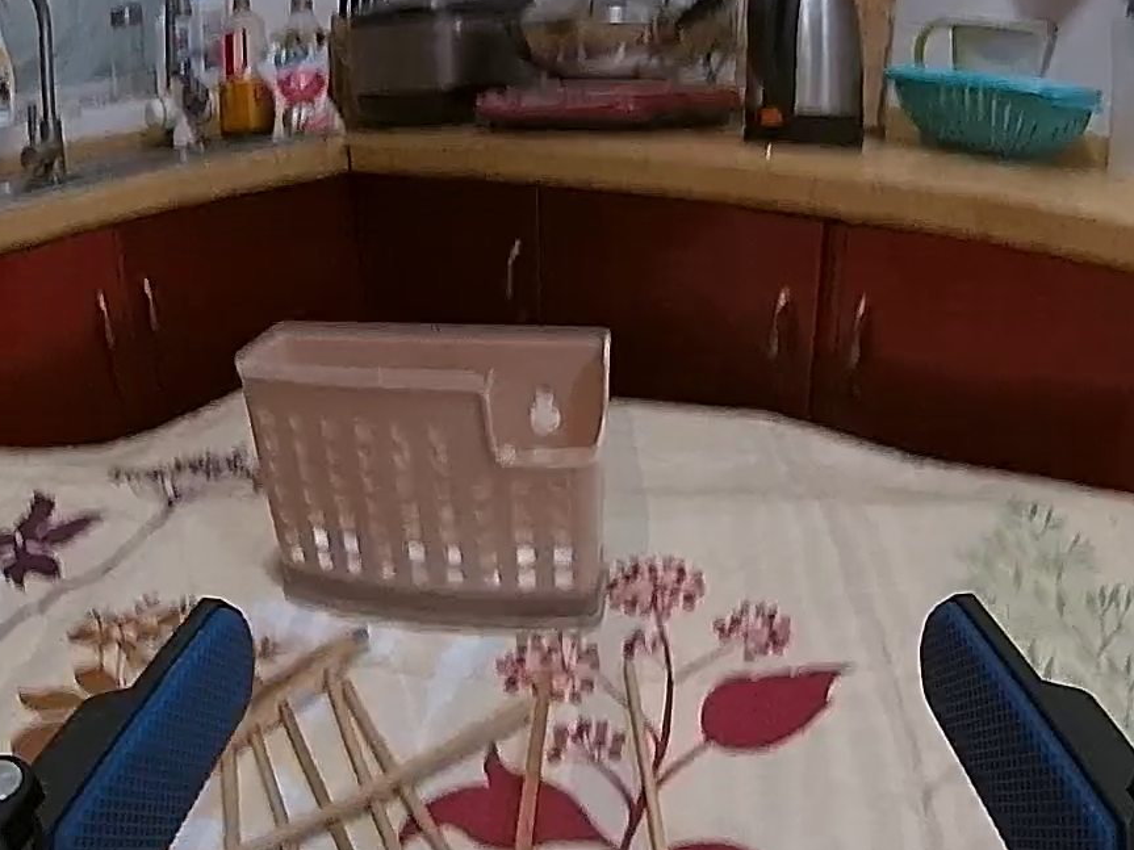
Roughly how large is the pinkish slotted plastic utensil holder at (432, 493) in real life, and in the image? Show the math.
True span ~ 16.3 cm
Opposite edges: (417, 623), (424, 325)
Apparent span = sqrt((424 - 417)**2 + (623 - 325)**2) = 298 px
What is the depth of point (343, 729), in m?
0.34
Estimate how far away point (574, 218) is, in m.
0.92
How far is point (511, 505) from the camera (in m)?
0.39
